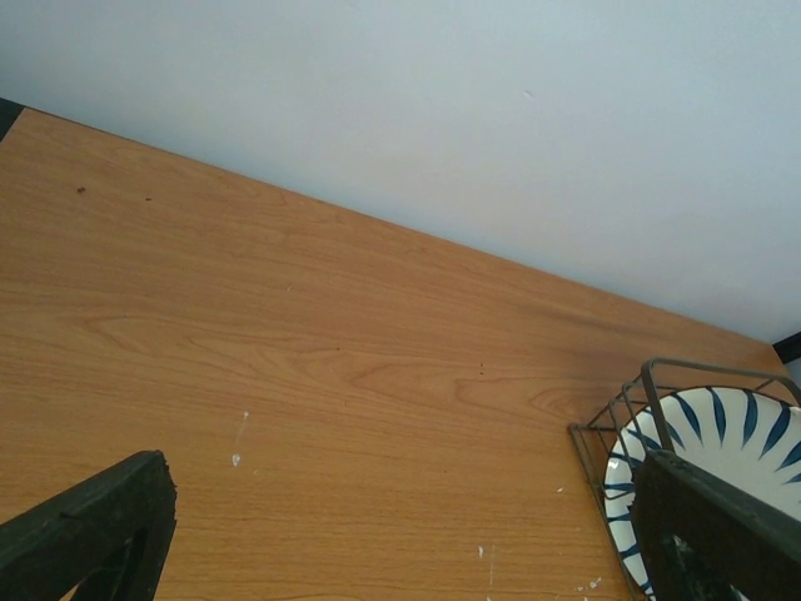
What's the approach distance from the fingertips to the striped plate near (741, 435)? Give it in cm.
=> 25.8 centimetres
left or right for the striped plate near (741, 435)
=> right
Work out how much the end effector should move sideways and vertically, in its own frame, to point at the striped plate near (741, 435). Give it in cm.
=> right 28.8 centimetres, then down 20.3 centimetres
